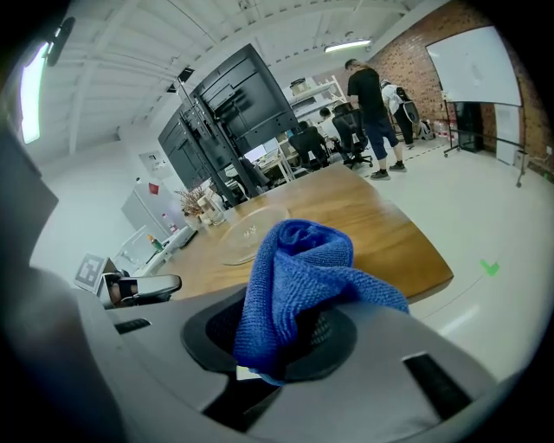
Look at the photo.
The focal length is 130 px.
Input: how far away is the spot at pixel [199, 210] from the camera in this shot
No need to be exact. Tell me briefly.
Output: Close to 0.65 m.
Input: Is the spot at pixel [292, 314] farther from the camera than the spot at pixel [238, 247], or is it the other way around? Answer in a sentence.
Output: My answer is the spot at pixel [238, 247].
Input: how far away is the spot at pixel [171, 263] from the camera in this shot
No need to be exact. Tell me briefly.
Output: Around 0.55 m.
